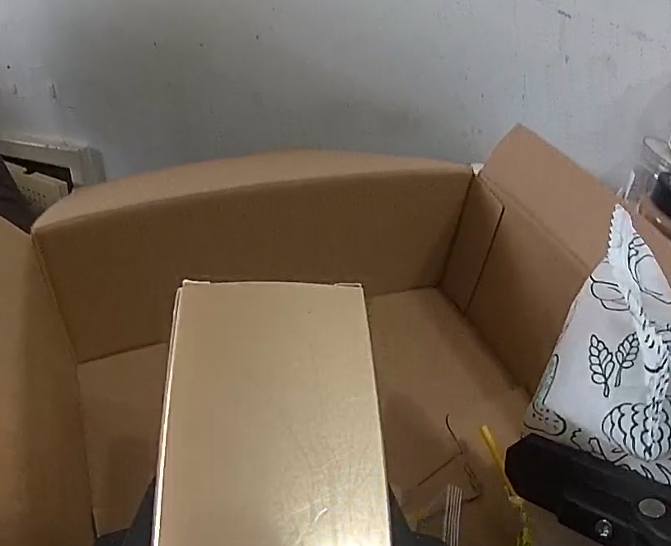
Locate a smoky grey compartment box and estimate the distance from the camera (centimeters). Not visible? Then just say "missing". missing
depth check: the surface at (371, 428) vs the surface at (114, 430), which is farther Of the surface at (371, 428) and the surface at (114, 430), the one sitting further away is the surface at (114, 430).
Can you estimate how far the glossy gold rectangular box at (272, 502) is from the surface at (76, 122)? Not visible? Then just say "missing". Going straight from the surface at (76, 122) to the glossy gold rectangular box at (272, 502) covers 73.1 centimeters.
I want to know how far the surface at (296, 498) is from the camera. The distance between the lens and the surface at (296, 498) is 8.7 centimeters.
